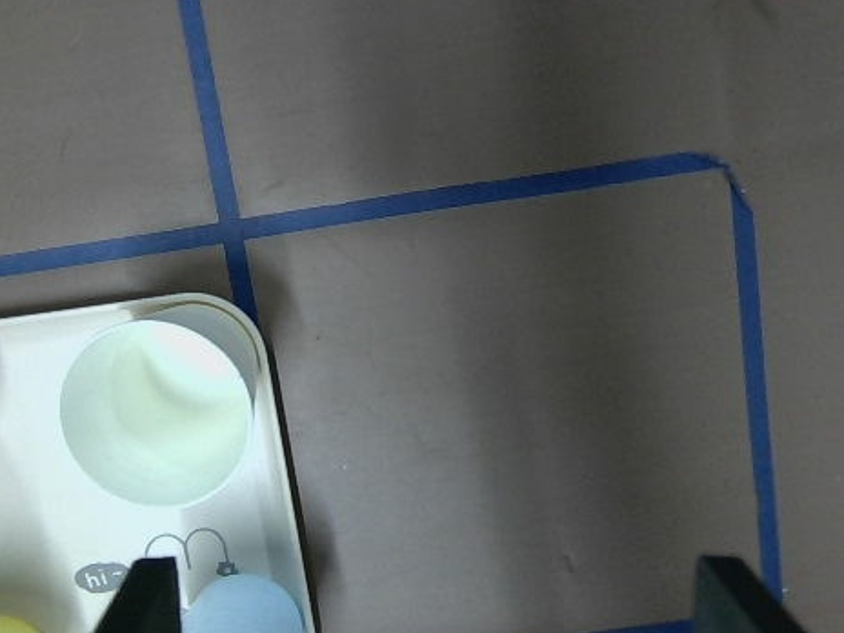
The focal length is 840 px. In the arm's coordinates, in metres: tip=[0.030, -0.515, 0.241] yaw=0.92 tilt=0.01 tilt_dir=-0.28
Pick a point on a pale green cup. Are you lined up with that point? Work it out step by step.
Pale green cup: pixel (153, 410)
Going straight down, the gripper lands at: (406, 326)
Gap right in the picture ≈ -0.122 m
Gap up in the picture ≈ -0.036 m
Picture right, in the arm's axes = (cos(yaw), sin(yaw)) = (cos(0.92), sin(0.92)) = (0.606, 0.796)
Picture up, in the arm's axes = (-sin(yaw), cos(yaw)) = (-0.796, 0.606)
Move = gap right × picture right + gap up × picture up = -0.122 × (0.606, 0.796) + (-0.036) × (-0.796, 0.606) = (-0.045, -0.119) m
Goal = tip + move = (0.030, -0.515) + (-0.045, -0.119) = (-0.015, -0.634) m
Distance to move = √((-0.045)² + (-0.119)²) = 0.127 m
Lined up (within 0.02 m)? 0.127 ≥ 0.02, so no
